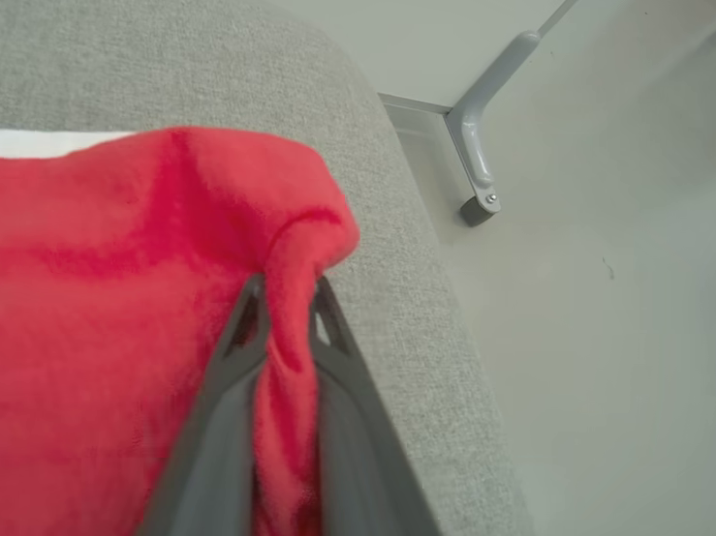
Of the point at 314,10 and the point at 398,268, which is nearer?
the point at 398,268

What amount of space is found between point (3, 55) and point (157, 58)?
0.203 feet

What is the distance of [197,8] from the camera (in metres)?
0.231

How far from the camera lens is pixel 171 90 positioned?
0.187 m

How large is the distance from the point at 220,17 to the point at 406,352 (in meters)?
0.194

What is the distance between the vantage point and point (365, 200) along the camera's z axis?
0.216m

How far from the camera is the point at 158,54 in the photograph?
195mm

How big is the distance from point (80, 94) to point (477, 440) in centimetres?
19.1

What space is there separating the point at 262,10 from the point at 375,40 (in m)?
0.431

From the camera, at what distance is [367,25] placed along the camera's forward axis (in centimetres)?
63.8

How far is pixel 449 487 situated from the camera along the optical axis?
0.528ft

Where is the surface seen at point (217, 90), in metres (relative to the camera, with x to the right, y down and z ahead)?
(-0.062, -0.079, 0.203)

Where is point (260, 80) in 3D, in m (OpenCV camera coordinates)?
(-0.047, -0.091, 0.223)

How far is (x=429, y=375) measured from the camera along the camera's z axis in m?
0.181

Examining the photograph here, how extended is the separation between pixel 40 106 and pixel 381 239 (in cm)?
14.1

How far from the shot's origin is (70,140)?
14.4cm

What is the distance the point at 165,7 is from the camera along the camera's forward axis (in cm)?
21.6

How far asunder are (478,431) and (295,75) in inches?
7.29

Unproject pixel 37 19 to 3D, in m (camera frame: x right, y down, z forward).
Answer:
(-0.128, -0.101, 0.167)
